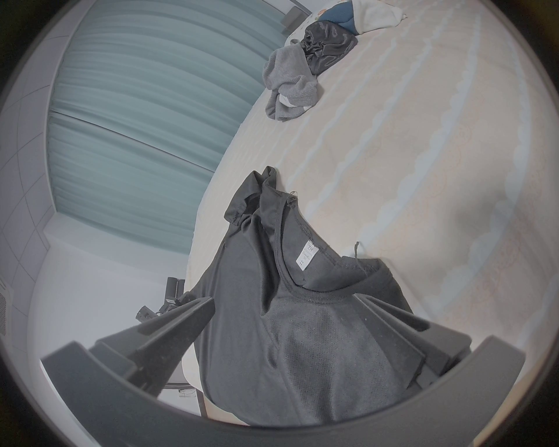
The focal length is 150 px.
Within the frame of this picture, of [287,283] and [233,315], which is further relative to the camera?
[233,315]

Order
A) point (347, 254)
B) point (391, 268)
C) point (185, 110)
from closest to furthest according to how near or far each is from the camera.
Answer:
point (391, 268) → point (347, 254) → point (185, 110)

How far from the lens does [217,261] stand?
39.2cm

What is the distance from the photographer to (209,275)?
1.392 feet

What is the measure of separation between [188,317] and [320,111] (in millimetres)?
327

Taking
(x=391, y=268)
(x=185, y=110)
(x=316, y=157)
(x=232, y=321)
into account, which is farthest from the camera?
(x=185, y=110)

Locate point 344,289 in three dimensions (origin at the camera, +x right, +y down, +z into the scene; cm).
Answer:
(5.6, 5.7, 11.7)

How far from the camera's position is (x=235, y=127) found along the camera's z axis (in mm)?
1249

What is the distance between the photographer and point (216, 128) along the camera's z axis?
1.208 metres

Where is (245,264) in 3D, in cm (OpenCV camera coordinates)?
(-6.2, 7.7, 27.5)

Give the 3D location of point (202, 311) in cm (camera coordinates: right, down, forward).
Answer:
(-4.4, 5.0, 7.3)

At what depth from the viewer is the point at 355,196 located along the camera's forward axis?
0.142m

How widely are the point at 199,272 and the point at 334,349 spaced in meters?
0.608

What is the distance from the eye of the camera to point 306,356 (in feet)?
0.367

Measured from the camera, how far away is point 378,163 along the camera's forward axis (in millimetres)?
129

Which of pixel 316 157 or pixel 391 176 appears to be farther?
pixel 316 157

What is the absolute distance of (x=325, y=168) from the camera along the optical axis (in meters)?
0.187

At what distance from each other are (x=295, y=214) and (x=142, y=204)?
7.086 feet

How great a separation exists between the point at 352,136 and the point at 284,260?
0.185m

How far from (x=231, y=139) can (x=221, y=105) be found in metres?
0.343

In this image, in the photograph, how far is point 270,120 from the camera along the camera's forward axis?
16.91 inches

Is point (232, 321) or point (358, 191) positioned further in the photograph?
point (232, 321)

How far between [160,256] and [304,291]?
2.702 m
